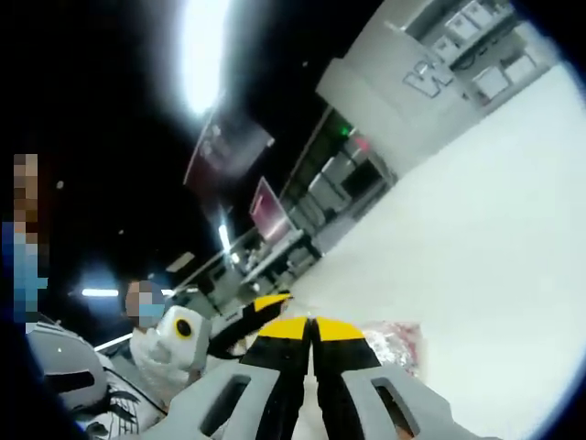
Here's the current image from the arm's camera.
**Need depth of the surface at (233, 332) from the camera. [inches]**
It's 7.8 inches away.

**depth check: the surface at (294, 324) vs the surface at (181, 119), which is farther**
I think the surface at (181, 119).

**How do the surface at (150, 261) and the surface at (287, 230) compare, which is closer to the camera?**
The surface at (287, 230) is nearer.

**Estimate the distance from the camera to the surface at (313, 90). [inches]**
Depth: 109.0 inches.

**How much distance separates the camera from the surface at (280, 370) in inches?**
I'd say 2.3 inches.

